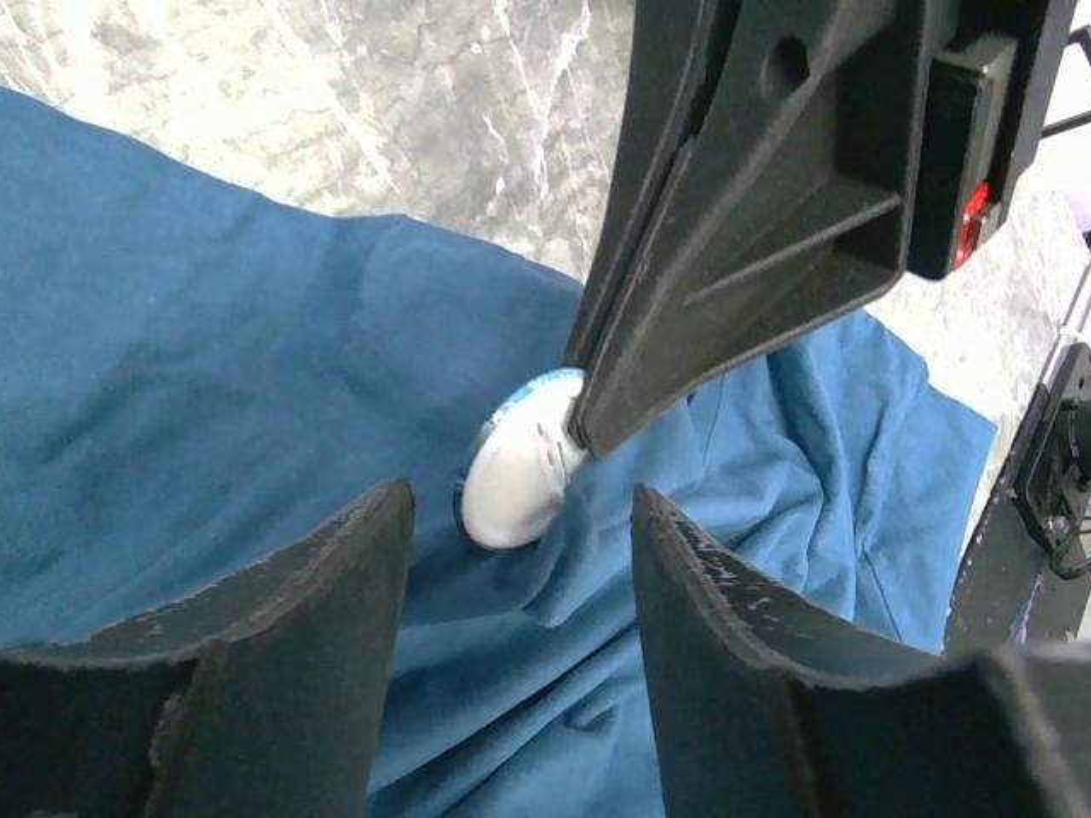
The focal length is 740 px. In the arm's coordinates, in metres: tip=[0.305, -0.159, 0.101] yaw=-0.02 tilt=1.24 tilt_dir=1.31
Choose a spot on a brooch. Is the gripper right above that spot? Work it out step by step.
Brooch: pixel (522, 483)
Spot straight below the gripper: (520, 499)
Offset right in the image ≈ 0.000 m
Offset up in the image ≈ 0.003 m
Image right, in the arm's axes = (cos(yaw), sin(yaw)) = (cos(-0.02), sin(-0.02)) = (1.000, -0.020)
Image up, in the arm's axes = (-sin(yaw), cos(yaw)) = (0.020, 1.000)
Move = offset right * image right + offset up * image up = 0.000 * (1.000, -0.020) + 0.003 * (0.020, 1.000) = (0.000, 0.003) m
New position = tip + move = (0.305, -0.159) + (0.000, 0.003) = (0.305, -0.156) m
Length of the move = sqrt(0.000^2 + 0.003^2) = 0.003 m
Lined up (within 0.02 m)? 0.003 < 0.02, so yes
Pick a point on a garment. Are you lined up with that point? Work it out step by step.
Garment: pixel (86, 343)
Spot straight below the gripper: (520, 499)
Offset right in the image ≈ -0.079 m
Offset up in the image ≈ 0.043 m
Image right, in the arm's axes = (cos(yaw), sin(yaw)) = (cos(-0.02), sin(-0.02)) = (1.000, -0.020)
Image up, in the arm's axes = (-sin(yaw), cos(yaw)) = (0.020, 1.000)
Move = offset right * image right + offset up * image up = -0.079 * (1.000, -0.020) + 0.043 * (0.020, 1.000) = (-0.078, 0.045) m
New position = tip + move = (0.305, -0.159) + (-0.078, 0.045) = (0.227, -0.114) m
Length of the move = sqrt((-0.078)^2 + 0.045^2) = 0.090 m
Lined up (within 0.02 m)? 0.090 >= 0.02, so no
